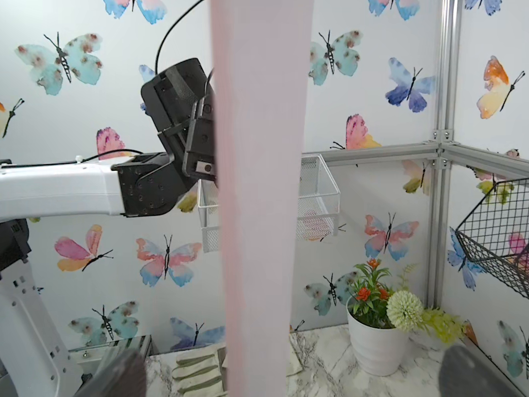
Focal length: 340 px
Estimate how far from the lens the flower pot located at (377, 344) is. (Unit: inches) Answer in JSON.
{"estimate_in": 24.9}

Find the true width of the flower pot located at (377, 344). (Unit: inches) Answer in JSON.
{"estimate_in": 4.0}

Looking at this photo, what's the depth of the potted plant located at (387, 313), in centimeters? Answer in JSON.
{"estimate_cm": 63.8}

